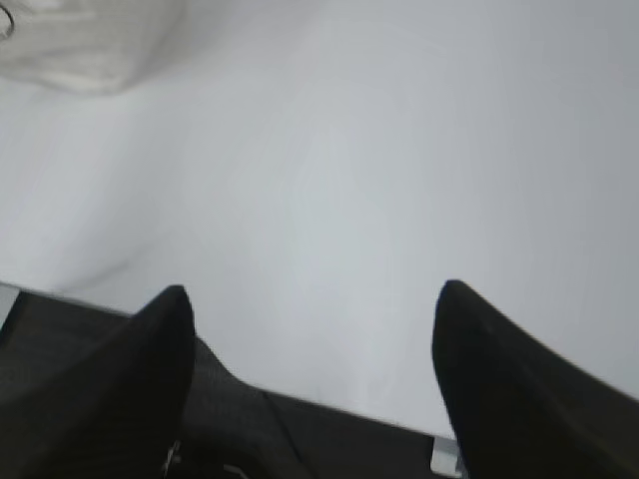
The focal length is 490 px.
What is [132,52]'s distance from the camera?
1.147 ft

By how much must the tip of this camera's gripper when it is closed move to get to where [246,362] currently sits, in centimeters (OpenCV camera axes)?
(-4.3, 5.6, 16.3)

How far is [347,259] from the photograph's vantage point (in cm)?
30.5

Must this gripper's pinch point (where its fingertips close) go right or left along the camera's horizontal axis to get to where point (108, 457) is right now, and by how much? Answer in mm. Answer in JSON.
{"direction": "left", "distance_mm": 31}

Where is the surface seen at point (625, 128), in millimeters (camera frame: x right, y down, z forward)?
(204, -62, 331)

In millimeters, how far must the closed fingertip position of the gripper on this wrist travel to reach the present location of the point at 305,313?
175

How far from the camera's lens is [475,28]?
369 millimetres

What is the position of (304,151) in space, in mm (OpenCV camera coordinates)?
(-12, -48, 337)

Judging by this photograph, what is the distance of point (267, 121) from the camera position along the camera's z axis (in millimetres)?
348

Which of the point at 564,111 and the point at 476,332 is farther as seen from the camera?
the point at 564,111

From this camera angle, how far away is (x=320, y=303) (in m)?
0.296

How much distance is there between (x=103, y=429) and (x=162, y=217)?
0.862 ft

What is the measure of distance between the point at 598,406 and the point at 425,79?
31.4 cm

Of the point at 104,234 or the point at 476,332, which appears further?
the point at 104,234

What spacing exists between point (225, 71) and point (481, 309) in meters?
0.313

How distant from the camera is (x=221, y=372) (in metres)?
0.284

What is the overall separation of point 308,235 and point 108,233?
13.0cm

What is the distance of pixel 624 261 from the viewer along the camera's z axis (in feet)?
0.972

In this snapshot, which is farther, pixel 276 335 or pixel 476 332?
pixel 276 335

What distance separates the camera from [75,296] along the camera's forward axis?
1.003ft

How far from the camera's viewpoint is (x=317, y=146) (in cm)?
33.8

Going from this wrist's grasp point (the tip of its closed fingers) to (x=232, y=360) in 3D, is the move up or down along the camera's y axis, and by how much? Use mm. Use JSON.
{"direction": "down", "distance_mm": 56}

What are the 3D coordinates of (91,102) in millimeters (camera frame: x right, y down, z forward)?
(-169, -88, 363)

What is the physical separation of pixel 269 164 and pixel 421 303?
0.137 meters

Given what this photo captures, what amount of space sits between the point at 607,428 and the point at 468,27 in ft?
1.177
